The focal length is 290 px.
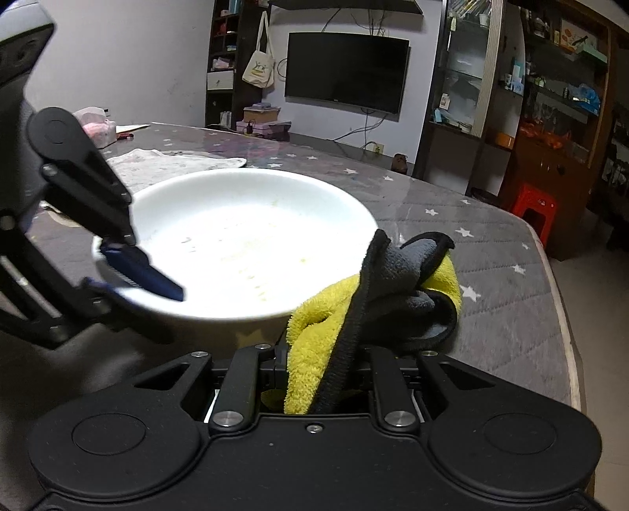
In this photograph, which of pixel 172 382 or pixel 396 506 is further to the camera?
pixel 172 382

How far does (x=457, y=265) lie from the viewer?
0.895ft

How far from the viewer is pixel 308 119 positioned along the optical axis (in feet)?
7.809

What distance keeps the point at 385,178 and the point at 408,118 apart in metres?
1.849

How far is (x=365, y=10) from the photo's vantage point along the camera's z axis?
1666mm

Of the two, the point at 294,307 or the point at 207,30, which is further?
the point at 207,30

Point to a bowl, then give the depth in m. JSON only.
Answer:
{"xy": [249, 242], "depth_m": 0.245}

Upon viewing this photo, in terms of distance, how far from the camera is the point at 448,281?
0.161 m

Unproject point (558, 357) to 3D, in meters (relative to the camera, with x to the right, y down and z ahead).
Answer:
(0.206, 0.081, 0.174)

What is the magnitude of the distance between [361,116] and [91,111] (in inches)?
80.17

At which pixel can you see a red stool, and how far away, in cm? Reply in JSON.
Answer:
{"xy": [535, 208], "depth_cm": 146.1}

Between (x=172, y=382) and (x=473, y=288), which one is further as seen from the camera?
(x=473, y=288)

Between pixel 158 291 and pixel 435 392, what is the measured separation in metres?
0.137

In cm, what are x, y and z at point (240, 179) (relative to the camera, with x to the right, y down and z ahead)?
(-7.4, -8.1, 27.7)

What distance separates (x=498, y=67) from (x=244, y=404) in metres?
1.967

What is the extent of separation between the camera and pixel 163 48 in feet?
5.920

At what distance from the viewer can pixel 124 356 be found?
5.64 inches

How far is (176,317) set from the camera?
5.00 inches

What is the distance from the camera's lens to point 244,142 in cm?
58.9
